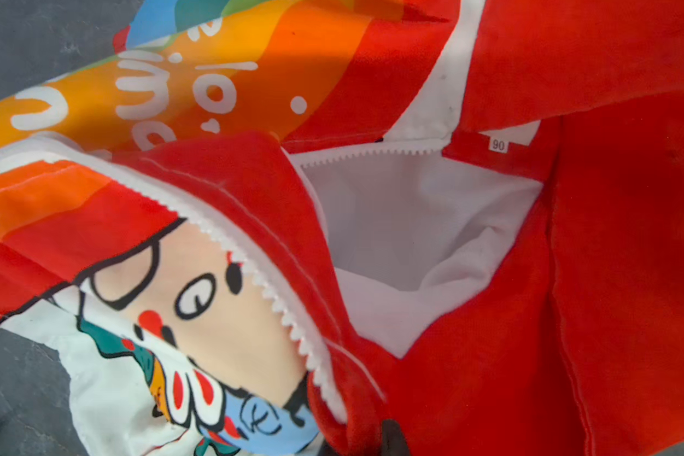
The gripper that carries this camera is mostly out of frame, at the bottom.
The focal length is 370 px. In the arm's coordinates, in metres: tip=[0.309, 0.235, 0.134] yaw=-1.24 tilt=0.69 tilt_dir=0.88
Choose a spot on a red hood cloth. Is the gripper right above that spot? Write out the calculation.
Red hood cloth: pixel (675, 310)
Where the gripper would land: (426, 371)
Offset right in the image: about 0.098 m
Offset up in the image: about 0.026 m
Image right, in the arm's axes = (cos(yaw), sin(yaw)) = (cos(-1.24), sin(-1.24)) = (0.325, -0.946)
Image up, in the arm's axes = (-sin(yaw), cos(yaw)) = (0.946, 0.325)
Move = offset right * image right + offset up * image up = 0.098 * (0.325, -0.946) + 0.026 * (0.946, 0.325) = (0.056, -0.084) m
Goal = tip + move = (0.309, 0.235) + (0.056, -0.084) = (0.365, 0.151) m
Distance to move = sqrt(0.056^2 + (-0.084)^2) = 0.101 m
Lined up (within 0.02 m)? 0.101 >= 0.02, so no
